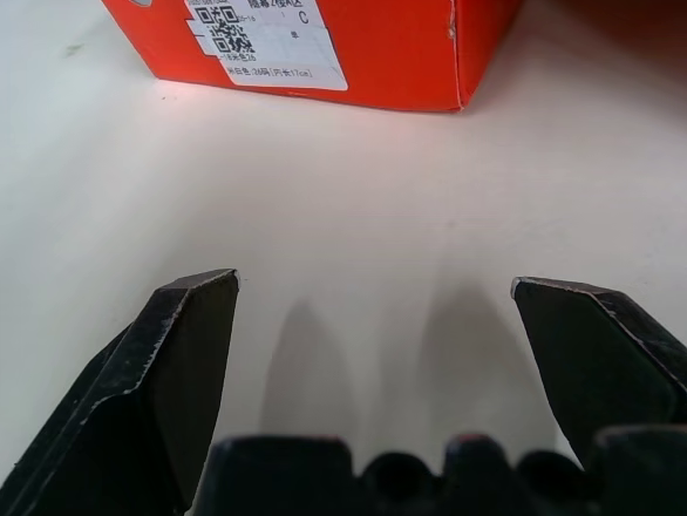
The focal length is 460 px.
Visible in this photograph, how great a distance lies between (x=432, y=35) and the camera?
126mm

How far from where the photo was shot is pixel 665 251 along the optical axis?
0.367ft

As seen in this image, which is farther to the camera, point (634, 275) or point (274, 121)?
point (274, 121)

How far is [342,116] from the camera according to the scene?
0.540ft

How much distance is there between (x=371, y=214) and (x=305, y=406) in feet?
0.192

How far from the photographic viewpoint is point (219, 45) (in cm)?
16.7

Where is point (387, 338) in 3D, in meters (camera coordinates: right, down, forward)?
(0.011, 0.020, 0.115)

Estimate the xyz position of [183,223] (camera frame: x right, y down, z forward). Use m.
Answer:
(-0.054, -0.012, 0.154)

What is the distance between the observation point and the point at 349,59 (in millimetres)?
146

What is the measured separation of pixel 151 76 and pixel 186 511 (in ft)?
0.645

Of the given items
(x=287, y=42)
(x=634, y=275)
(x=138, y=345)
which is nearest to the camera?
(x=138, y=345)

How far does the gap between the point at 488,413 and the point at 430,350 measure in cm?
1.9

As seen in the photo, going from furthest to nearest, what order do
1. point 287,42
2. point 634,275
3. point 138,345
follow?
point 287,42, point 634,275, point 138,345

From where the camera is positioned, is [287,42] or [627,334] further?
[287,42]

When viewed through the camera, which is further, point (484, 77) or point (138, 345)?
point (484, 77)

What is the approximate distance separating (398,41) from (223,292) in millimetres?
89

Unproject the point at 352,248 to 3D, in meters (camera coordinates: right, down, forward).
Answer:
(0.002, -0.003, 0.133)

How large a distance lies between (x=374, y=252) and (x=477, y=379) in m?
0.045

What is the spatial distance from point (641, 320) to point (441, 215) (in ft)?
0.225

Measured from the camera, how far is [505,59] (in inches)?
6.20

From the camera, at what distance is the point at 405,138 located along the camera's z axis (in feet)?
0.495

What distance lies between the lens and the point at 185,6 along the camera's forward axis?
15.8cm

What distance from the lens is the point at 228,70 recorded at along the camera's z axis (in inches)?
7.00
